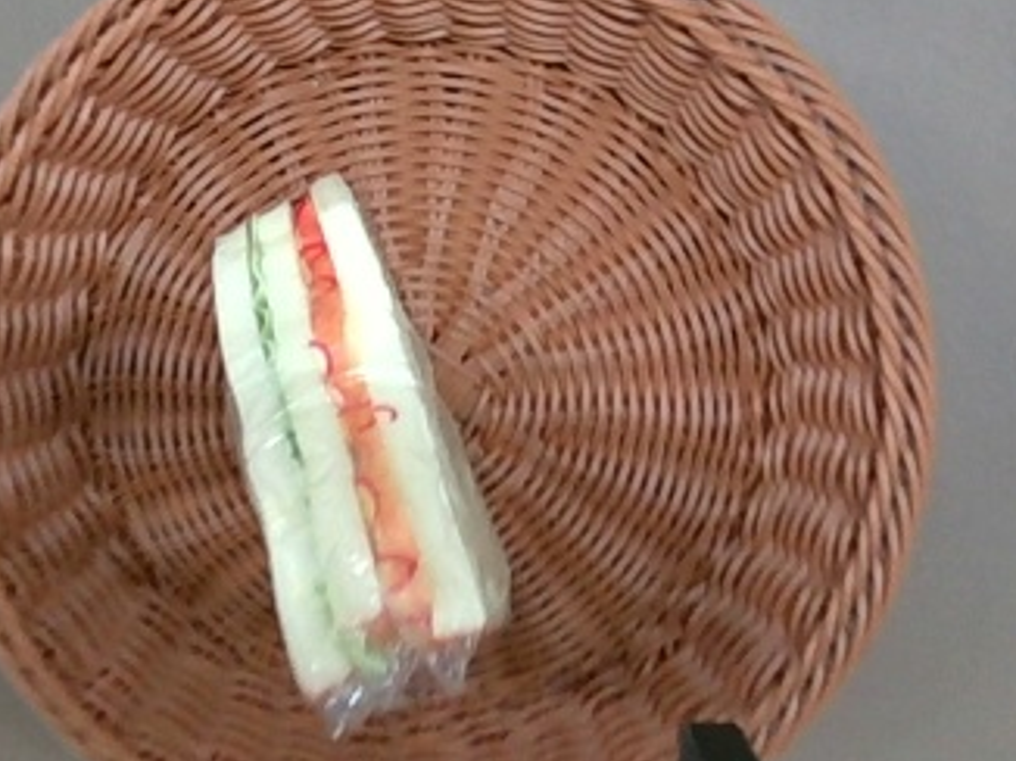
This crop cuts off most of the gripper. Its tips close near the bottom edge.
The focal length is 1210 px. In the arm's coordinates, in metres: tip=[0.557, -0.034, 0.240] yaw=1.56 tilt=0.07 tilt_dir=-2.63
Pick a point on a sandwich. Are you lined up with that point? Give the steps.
Sandwich: at (347, 453)
Spot straight below the gripper: (385, 514)
Offset right in the image ≈ -0.010 m
Offset up in the image ≈ 0.013 m
Image right, in the arm's axes = (cos(yaw), sin(yaw)) = (cos(1.56), sin(1.56)) = (0.011, 1.000)
Image up, in the arm's axes = (-sin(yaw), cos(yaw)) = (-1.000, 0.011)
Move = offset right × image right + offset up × image up = -0.010 × (0.011, 1.000) + 0.013 × (-1.000, 0.011) = (-0.013, -0.010) m
Goal = tip + move = (0.557, -0.034) + (-0.013, -0.010) = (0.544, -0.044) m
Distance to move = √((-0.013)² + (-0.010)²) = 0.016 m
Lined up (within 0.02 m)? 0.016 < 0.02, so yes
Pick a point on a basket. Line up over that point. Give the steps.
Basket: at (724, 372)
Spot straight below the gripper: (385, 514)
Offset right in the image ≈ 0.102 m
Offset up in the image ≈ 0.022 m
Image right, in the arm's axes = (cos(yaw), sin(yaw)) = (cos(1.56), sin(1.56)) = (0.011, 1.000)
Image up, in the arm's axes = (-sin(yaw), cos(yaw)) = (-1.000, 0.011)
Move = offset right × image right + offset up × image up = 0.102 × (0.011, 1.000) + 0.022 × (-1.000, 0.011) = (-0.021, 0.102) m
Goal = tip + move = (0.557, -0.034) + (-0.021, 0.102) = (0.536, 0.068) m
Distance to move = √((-0.021)² + 0.102²) = 0.104 m
Lined up already (within 0.02 m)? 0.104 ≥ 0.02, so no
